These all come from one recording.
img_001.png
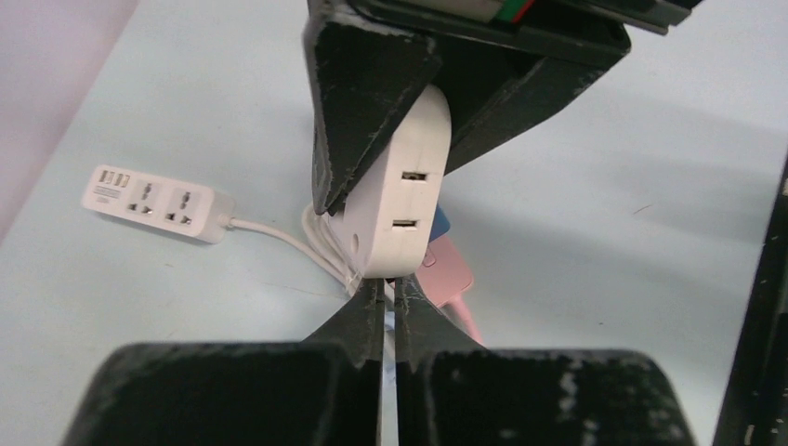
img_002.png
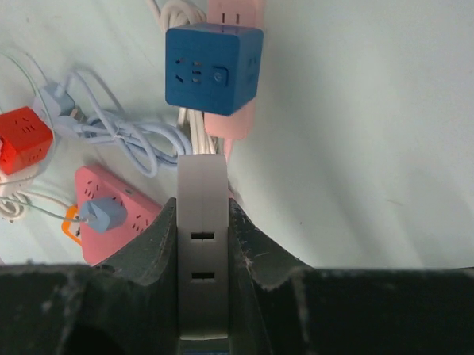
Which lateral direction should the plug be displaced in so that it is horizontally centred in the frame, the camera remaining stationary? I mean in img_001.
Right
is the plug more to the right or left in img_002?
Left
